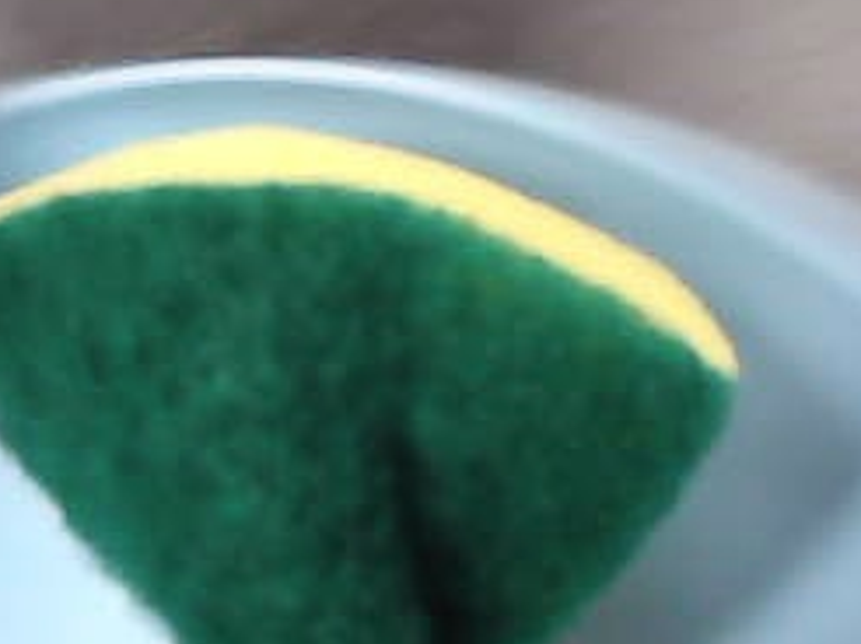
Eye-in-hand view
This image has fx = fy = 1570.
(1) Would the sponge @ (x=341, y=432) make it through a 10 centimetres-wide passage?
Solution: yes
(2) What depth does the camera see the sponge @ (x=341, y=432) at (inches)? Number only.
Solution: 5.5
